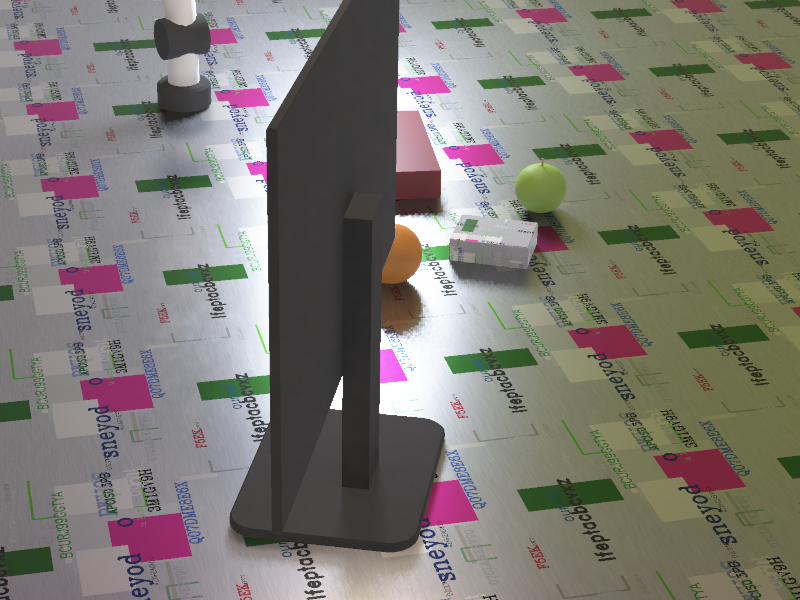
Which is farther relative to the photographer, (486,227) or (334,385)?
(486,227)

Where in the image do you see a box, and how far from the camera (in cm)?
(493, 241), 215.2 cm

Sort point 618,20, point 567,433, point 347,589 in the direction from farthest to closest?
point 618,20 > point 567,433 > point 347,589

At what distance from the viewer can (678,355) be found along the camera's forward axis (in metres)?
1.978

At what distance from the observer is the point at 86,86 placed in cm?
264.1

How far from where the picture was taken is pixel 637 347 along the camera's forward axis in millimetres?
1992

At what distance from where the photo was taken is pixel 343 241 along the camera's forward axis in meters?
1.611

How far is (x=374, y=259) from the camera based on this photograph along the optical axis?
5.346ft

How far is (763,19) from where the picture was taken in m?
2.954

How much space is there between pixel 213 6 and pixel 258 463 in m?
1.359

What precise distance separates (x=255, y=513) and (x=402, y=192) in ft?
2.363

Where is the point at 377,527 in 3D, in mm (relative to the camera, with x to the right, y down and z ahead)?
(-20, 201, 1667)

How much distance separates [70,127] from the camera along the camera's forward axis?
8.220ft

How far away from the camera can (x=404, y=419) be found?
1.832 meters

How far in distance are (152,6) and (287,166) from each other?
167.2 centimetres

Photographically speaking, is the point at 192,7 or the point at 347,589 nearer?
the point at 347,589

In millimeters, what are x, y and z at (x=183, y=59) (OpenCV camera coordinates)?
(-290, -322, 2533)

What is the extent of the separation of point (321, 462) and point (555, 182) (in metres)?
0.633
